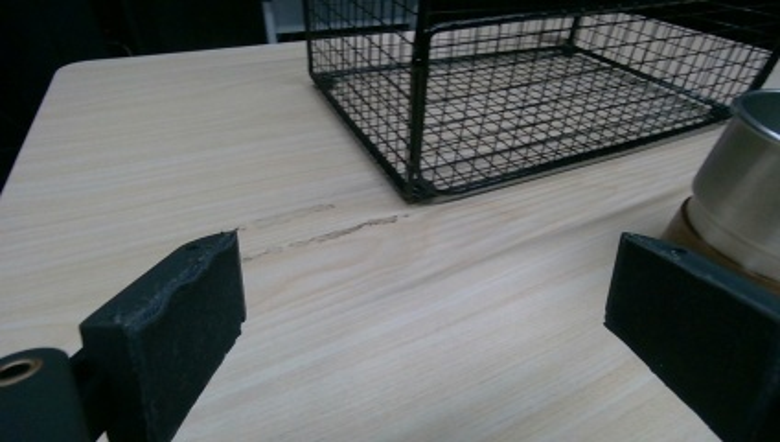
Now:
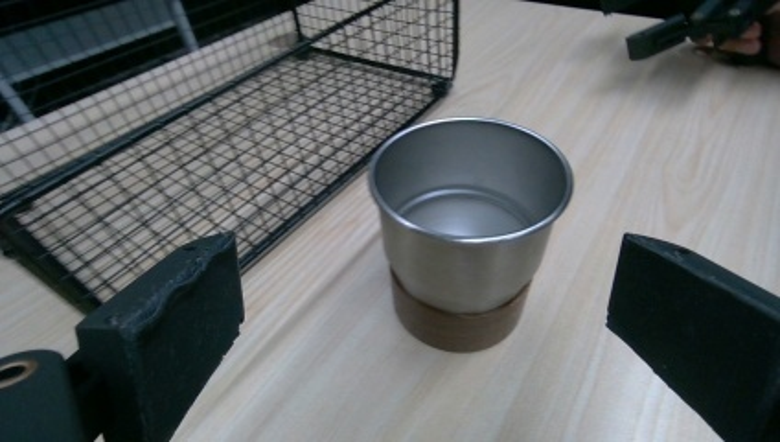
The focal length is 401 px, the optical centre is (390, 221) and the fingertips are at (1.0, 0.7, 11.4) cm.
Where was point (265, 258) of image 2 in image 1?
[519, 185]
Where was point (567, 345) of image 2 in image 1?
out of view
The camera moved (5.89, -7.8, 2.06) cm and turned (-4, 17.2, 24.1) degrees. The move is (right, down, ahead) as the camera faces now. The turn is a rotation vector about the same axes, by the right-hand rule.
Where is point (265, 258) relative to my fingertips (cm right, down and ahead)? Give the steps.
In image 1: (519, 185)
Lens distortion: small
Corrected for the turn = (519, 185) rotated by (4, -17.2, -24.1) degrees = (368, 136)
Shift in y = 136 - 258 = -122 px
Pixels from centre = 136 - 221 = -85 px
Depth = (focal length * move down - pixels from centre * move ahead) / shift = (401 * (-7.8) - (-85) * 2.06) / (-122) = (-3127.8 - (-175.1)) / (-122) = -2952.7 / (-122) = 24.2 cm
Right of the camera = (x - centre x) * depth / focal length = (265 - 390) * 24.2 / 401 = -7.5 cm
Down from the camera = (y - centre y) * depth / focal length = (258 - 221) * 24.2 / 401 = 2.2 cm
Offset = (right, down, depth) - fingertips = (-7.5, 2.2, 24.2) - (1.0, 0.7, 11.4) = (-8.5, 1.5, 12.8) cm
Between the fingers? no
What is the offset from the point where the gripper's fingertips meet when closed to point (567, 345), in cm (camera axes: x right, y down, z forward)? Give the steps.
In image 1: out of view, so can't triangulate
Depth: about 19.1 cm
Right of the camera = (x - centre x) * depth / focal length = (567 - 390) * 19.1 / 401 = 8.4 cm
Down from the camera = (y - centre y) * depth / focal length = (345 - 221) * 19.1 / 401 = 5.9 cm
Offset = (right, down, depth) - fingertips = (8.4, 5.9, 19.1) - (1.0, 0.7, 11.4) = (7.4, 5.2, 7.7) cm
Between the fingers? no
